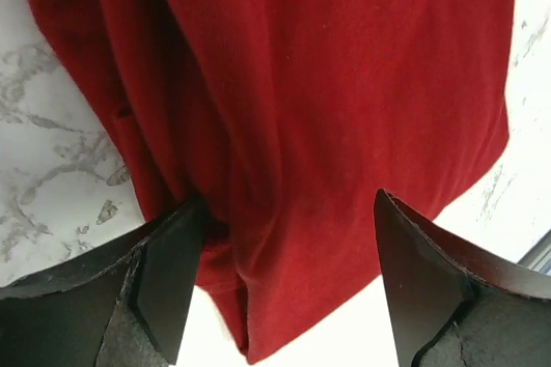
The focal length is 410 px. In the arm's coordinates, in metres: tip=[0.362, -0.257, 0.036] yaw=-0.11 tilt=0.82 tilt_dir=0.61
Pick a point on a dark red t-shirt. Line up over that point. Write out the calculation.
Dark red t-shirt: pixel (295, 101)
Going straight down, the gripper lands at: (285, 203)
Error right in the image ≈ 0.003 m
Error up in the image ≈ 0.039 m
Image right, in the arm's axes = (cos(yaw), sin(yaw)) = (cos(-0.11), sin(-0.11)) = (0.994, -0.110)
Image up, in the arm's axes = (-sin(yaw), cos(yaw)) = (0.110, 0.994)
Move = error right × image right + error up × image up = 0.003 × (0.994, -0.110) + 0.039 × (0.110, 0.994) = (0.007, 0.038) m
New position = tip + move = (0.362, -0.257) + (0.007, 0.038) = (0.369, -0.219) m
Distance to move = √(0.007² + 0.038²) = 0.039 m
Lined up already (within 0.02 m)? 0.039 ≥ 0.02, so no
